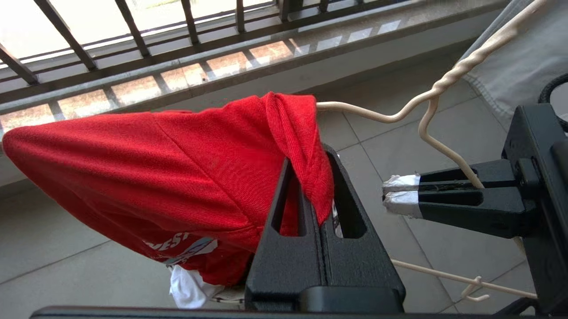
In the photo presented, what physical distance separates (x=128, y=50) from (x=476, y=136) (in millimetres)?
1256

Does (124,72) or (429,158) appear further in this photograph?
(429,158)

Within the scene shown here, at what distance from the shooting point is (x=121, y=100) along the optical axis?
747 millimetres

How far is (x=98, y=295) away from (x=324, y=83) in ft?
3.302

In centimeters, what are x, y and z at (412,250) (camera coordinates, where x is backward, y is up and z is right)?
(-96.7, -28.9, 43.4)

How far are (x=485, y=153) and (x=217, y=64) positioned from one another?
105.9cm

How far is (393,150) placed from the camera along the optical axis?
1.092 m

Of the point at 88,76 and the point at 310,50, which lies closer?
the point at 88,76

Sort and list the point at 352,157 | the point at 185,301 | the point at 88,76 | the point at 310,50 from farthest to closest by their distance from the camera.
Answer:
the point at 352,157
the point at 310,50
the point at 88,76
the point at 185,301

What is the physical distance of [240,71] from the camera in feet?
2.683

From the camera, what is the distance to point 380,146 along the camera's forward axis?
109.3cm

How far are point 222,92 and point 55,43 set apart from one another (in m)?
0.405

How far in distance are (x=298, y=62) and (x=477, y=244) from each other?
34.53 inches

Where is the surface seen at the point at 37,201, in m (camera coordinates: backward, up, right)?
(-0.899, -0.116, -0.774)

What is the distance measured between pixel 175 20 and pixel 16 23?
32.9cm

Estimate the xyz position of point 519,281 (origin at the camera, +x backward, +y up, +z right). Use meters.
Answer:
(-0.968, -0.396, 0.803)

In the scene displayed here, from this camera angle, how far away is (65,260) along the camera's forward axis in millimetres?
849

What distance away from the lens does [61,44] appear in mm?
675

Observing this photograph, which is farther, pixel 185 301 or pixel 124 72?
pixel 124 72

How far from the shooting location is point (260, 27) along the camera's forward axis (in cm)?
81.4

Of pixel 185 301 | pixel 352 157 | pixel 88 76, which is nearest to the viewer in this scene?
pixel 185 301

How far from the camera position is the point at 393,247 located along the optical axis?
0.966 m

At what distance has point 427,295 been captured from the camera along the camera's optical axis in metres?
0.917
